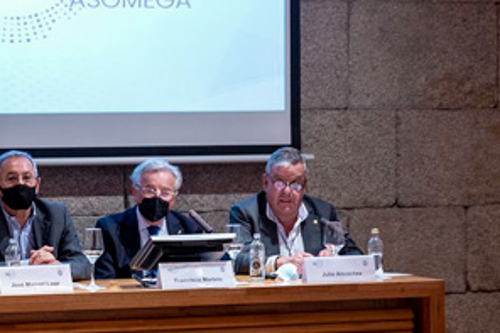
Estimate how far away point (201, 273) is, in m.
4.766
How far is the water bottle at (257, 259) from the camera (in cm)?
512.9
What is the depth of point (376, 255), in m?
5.277
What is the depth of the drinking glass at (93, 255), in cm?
510.5
